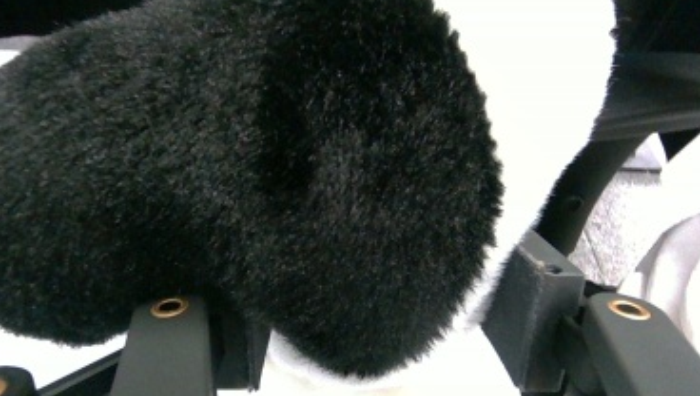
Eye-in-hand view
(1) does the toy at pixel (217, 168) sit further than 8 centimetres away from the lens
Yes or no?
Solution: No.
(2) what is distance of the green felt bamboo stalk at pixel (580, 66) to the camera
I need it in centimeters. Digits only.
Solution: Not in frame.
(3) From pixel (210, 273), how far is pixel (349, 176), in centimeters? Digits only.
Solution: 3.1
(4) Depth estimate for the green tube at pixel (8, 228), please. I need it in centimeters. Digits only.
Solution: Not in view.
